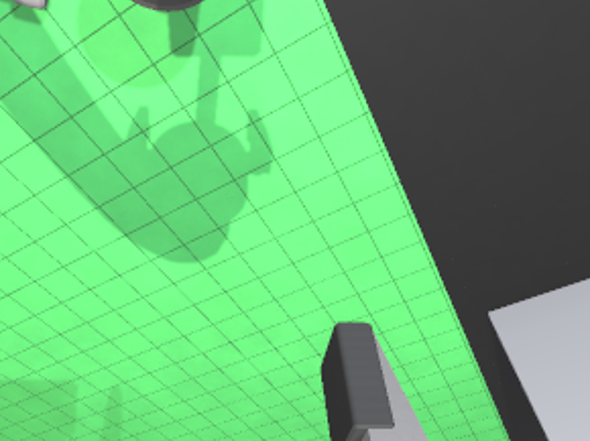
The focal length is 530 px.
**Question:** What depth does the camera see the surface at (468, 305) at? Use a full sentence.
**Answer:** The estimated depth of the surface at (468, 305) from the camera is 211.4 centimetres.

**Question:** What's the depth to the surface at (501, 356)? Use a full sentence.
**Answer:** The camera is separated from the surface at (501, 356) by 236.3 centimetres.

**Question:** Estimate depth: the surface at (78, 297). Use a full sentence.
**Answer:** By my estimate, the surface at (78, 297) is 58.5 centimetres from the camera.

**Question:** From the camera's point of view, which is nearer: the surface at (493, 277) or the surface at (190, 165)? Use a full sentence.
**Answer:** Of the two, the surface at (493, 277) and the surface at (190, 165), the one nearest the camera is the surface at (190, 165).

